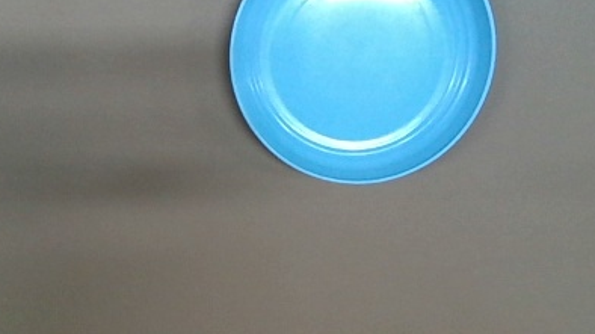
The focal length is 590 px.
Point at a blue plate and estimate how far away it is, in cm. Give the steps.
Location: (361, 43)
Endpoints: (230, 50), (494, 50)
Apparent span = 494 - 230 = 264 px
Physical span ≈ 19.7 cm
Distance = focal length · physical span / apparent span = 590 · 19.7 / 264 = 44.0 cm
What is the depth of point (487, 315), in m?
0.52
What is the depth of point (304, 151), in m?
0.47
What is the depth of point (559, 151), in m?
0.48
